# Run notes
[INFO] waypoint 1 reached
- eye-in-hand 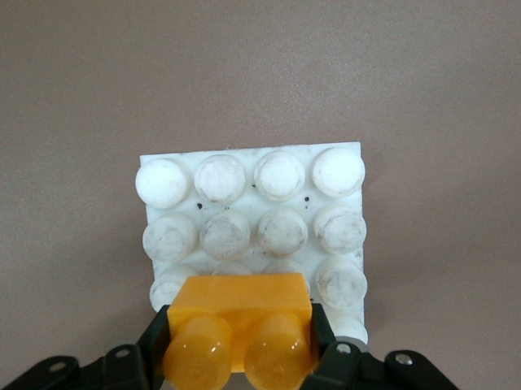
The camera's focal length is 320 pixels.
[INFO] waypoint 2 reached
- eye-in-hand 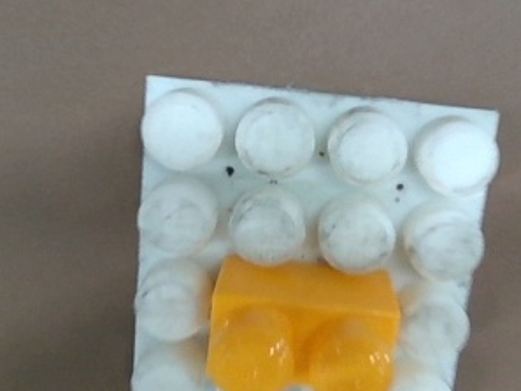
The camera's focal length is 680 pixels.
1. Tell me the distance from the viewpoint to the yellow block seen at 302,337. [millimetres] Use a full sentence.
The yellow block seen at 302,337 appears at a camera distance of 212 mm.
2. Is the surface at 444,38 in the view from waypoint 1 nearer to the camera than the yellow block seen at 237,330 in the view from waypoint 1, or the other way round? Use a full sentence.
Of the two, the yellow block seen at 237,330 in the view from waypoint 1 and the surface at 444,38 in the view from waypoint 1, the one nearest the camera is the yellow block seen at 237,330 in the view from waypoint 1.
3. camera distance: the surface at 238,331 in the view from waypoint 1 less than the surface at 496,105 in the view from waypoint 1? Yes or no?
Yes.
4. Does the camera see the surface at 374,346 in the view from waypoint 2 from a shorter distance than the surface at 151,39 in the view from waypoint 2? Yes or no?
Yes.
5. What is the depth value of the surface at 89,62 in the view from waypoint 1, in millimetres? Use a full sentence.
The distance from the camera to the surface at 89,62 in the view from waypoint 1 is 178 mm.
